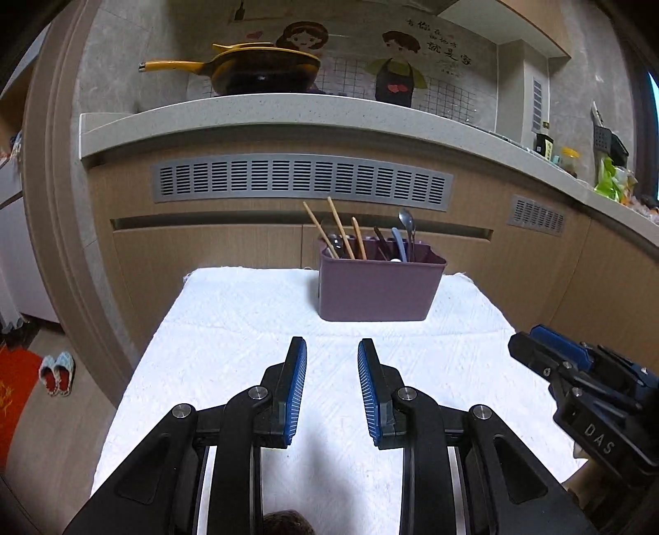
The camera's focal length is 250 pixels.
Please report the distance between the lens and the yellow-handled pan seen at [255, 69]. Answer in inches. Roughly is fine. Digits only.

17

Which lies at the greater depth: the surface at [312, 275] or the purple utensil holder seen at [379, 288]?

surface at [312, 275]

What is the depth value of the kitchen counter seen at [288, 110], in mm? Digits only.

339

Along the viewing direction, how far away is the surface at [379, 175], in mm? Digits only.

430

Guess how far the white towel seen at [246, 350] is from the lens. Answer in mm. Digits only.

307

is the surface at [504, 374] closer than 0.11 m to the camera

No

